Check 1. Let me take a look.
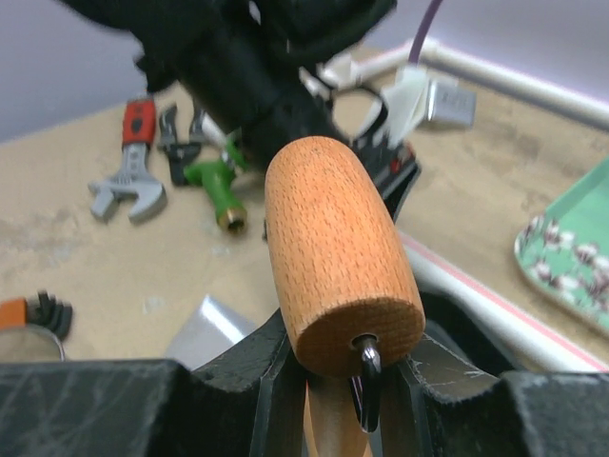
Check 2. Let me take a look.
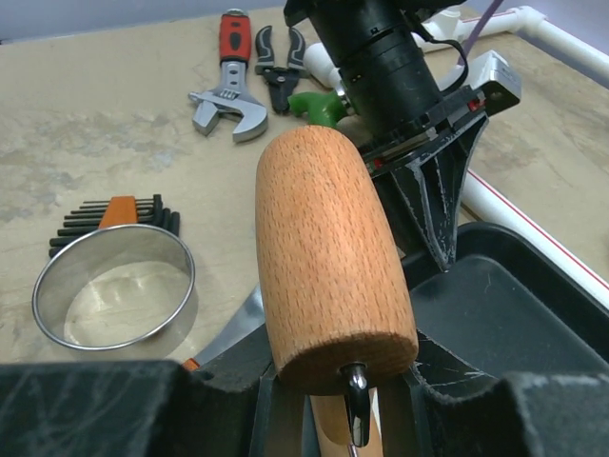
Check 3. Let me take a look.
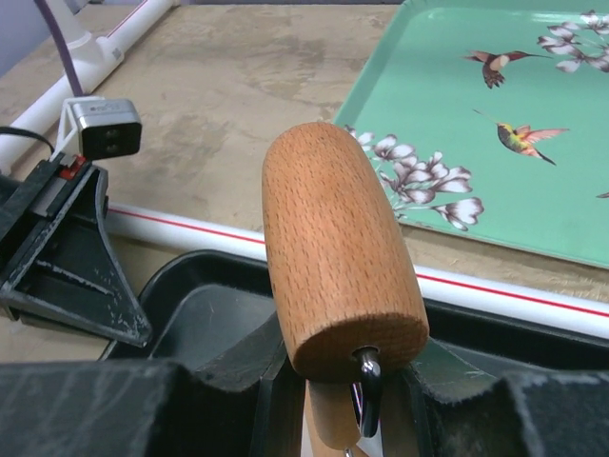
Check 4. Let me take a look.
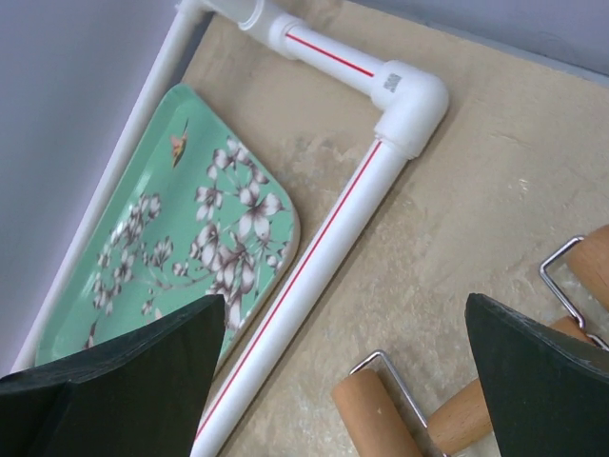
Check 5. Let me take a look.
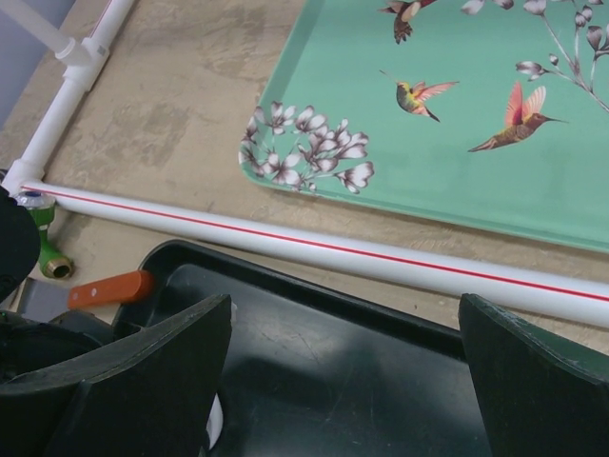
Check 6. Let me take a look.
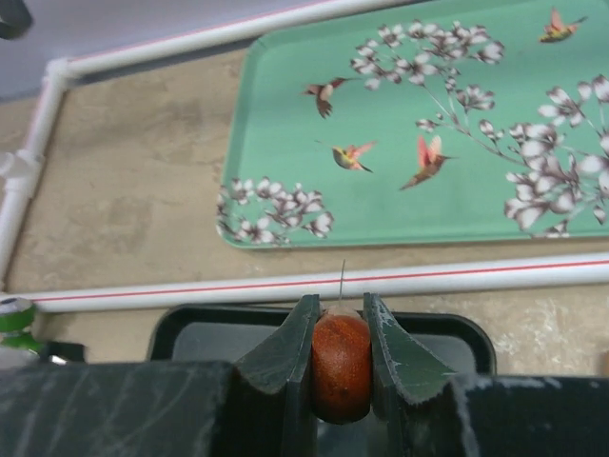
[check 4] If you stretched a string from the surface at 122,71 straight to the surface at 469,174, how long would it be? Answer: 453 mm
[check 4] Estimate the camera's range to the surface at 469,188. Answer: 237 mm
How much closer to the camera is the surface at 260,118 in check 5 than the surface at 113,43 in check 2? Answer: 67 mm
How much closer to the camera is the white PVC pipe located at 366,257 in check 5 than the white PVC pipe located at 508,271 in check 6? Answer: 50 mm
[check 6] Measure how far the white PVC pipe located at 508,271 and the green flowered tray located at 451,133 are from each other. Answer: 166 mm
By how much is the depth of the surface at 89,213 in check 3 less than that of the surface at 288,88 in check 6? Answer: 247 mm
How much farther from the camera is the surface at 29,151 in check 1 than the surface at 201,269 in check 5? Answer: 114 mm
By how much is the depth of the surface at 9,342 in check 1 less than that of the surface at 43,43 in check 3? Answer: 347 mm
